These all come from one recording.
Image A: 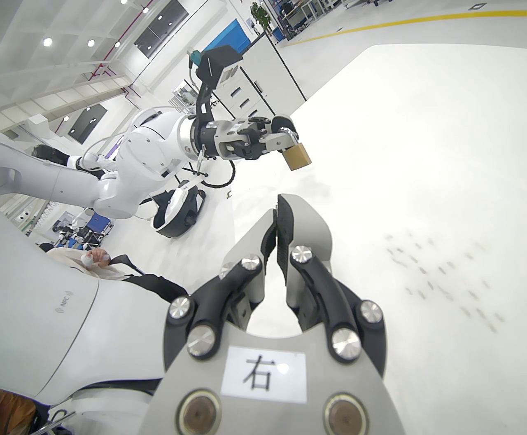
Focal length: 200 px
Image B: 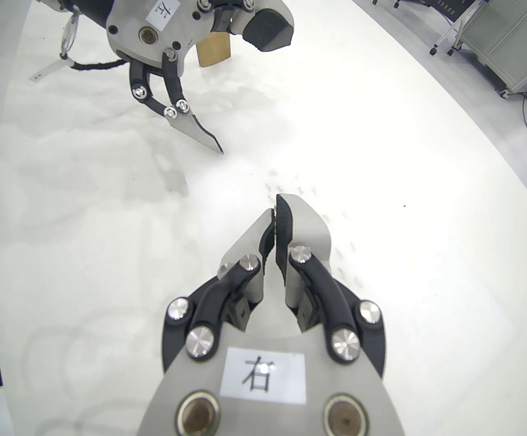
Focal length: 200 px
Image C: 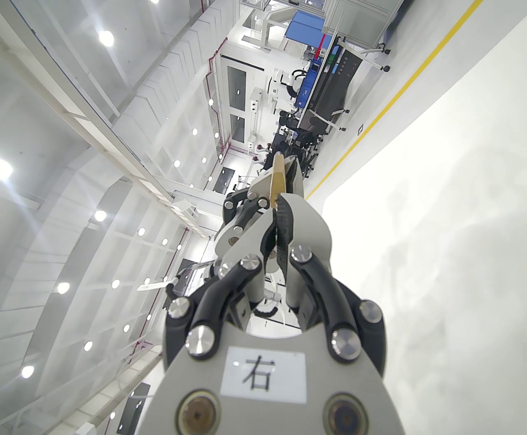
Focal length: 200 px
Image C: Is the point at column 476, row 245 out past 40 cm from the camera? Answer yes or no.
no
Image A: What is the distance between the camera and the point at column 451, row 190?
21.3 cm
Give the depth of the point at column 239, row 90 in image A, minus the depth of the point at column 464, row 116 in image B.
174.8 cm
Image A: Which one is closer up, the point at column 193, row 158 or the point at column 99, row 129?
the point at column 193, row 158
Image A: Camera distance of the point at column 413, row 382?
14.7 cm
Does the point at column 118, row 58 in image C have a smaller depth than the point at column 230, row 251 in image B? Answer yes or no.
no
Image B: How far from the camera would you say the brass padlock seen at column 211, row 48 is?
23.1 cm
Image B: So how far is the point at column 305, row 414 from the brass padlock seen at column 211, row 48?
31.4 cm
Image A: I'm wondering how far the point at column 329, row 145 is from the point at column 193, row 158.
27.2 cm
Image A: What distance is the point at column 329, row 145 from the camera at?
41.4 cm
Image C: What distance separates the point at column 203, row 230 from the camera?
703.2 cm
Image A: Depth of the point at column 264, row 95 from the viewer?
212.1 cm
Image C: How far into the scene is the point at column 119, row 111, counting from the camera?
387.7 cm
